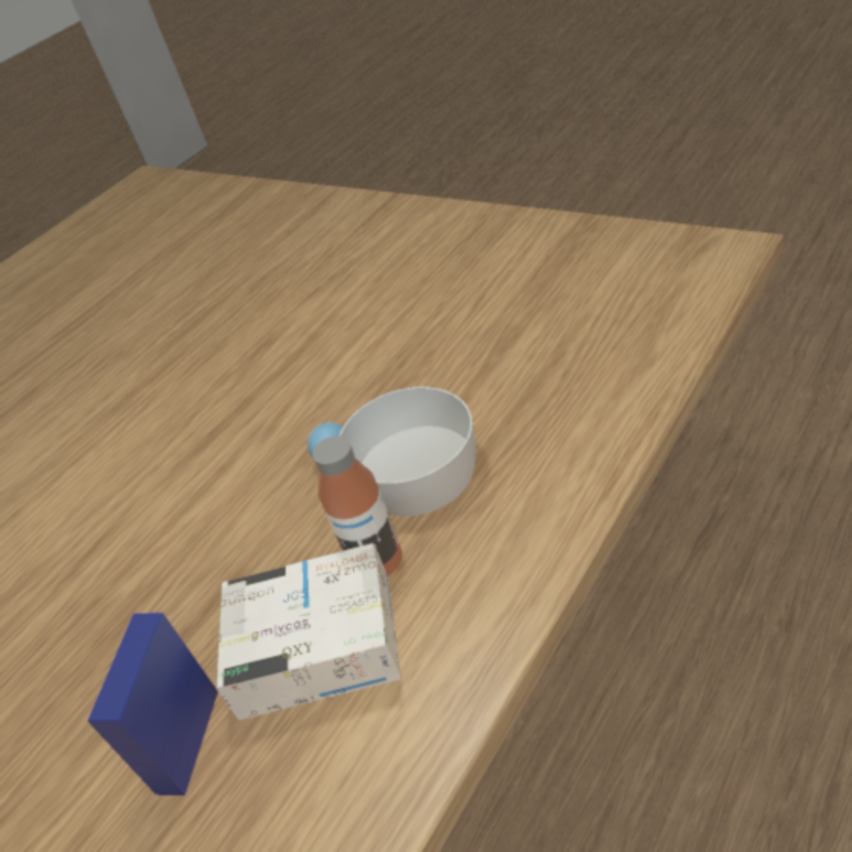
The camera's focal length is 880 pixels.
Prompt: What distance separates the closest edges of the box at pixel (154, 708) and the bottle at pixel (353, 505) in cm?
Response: 14

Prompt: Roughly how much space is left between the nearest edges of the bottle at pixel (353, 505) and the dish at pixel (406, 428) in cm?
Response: 2

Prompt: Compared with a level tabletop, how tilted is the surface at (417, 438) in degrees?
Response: 0

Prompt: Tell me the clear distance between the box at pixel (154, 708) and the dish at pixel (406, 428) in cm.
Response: 20

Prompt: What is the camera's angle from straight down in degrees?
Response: 49

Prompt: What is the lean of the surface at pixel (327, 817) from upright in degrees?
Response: 90

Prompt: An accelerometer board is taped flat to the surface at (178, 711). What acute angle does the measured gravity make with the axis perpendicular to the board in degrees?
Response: 90

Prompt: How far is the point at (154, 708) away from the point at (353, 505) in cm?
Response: 20

